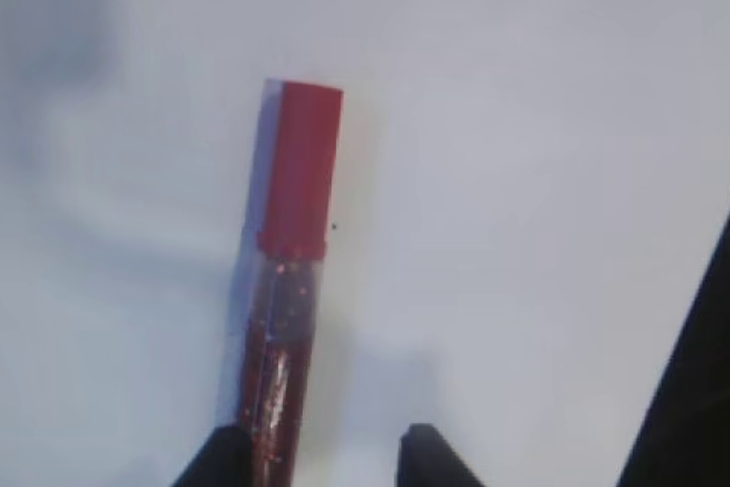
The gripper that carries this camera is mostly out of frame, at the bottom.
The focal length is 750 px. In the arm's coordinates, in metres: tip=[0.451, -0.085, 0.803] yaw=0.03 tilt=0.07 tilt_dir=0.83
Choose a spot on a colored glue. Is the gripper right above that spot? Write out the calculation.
Colored glue: pixel (285, 337)
Where the gripper would land: (316, 381)
Error right in the image ≈ -0.007 m
Error up in the image ≈ 0.011 m
Image right, in the arm's axes = (cos(yaw), sin(yaw)) = (cos(0.03), sin(0.03)) = (1.000, 0.030)
Image up, in the arm's axes = (-sin(yaw), cos(yaw)) = (-0.030, 1.000)
Move = error right * image right + error up * image up = -0.007 * (1.000, 0.030) + 0.011 * (-0.030, 1.000) = (-0.007, 0.011) m
New position = tip + move = (0.451, -0.085) + (-0.007, 0.011) = (0.444, -0.074) m
Length of the move = sqrt((-0.007)^2 + 0.011^2) = 0.013 m
Lined up (within 0.02 m)? 0.013 < 0.02, so yes
